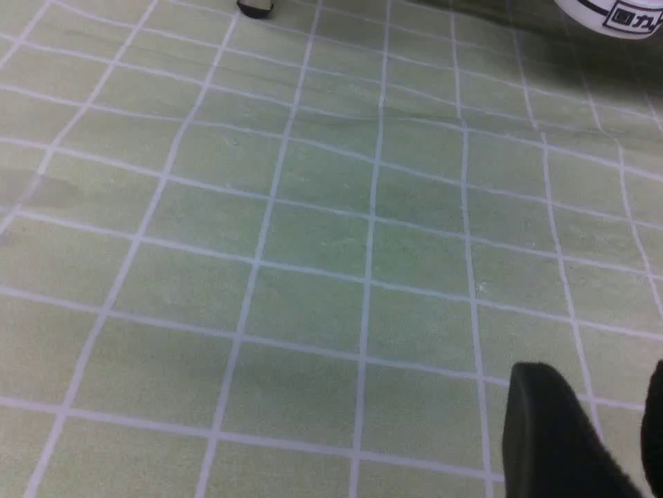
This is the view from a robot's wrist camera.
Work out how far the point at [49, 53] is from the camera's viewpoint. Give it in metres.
0.337 metres

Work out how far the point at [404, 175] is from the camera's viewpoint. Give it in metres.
0.323 metres

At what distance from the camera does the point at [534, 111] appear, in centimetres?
39.2 centimetres

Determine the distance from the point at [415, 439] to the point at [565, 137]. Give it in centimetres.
23.0 centimetres

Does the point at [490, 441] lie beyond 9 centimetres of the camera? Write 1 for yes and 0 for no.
1

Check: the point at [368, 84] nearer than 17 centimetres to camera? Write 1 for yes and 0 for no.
0

